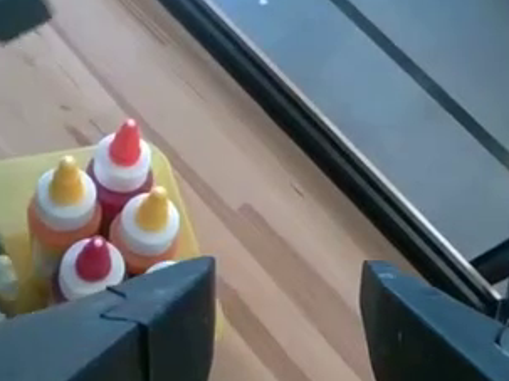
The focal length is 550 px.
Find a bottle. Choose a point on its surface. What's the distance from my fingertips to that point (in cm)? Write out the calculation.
Where the fingertips would meet: at (296, 280), depth: about 10.9 cm
Bottle: at (93, 264), depth: about 23.4 cm
Forward = object depth - fingertip depth = 23.4 - 10.9 = 12.5 cm
Right of the fingertips: about -7.5 cm
Down from the fingertips: about 1.4 cm
Straight-line distance = sqrt(forward^2 + right^2 + down^2) = sqrt(12.5^2 + (-7.5)^2 + 1.4^2) = 14.6 cm
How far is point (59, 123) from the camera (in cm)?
38.3
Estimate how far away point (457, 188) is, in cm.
165.7
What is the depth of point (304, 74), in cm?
170.8
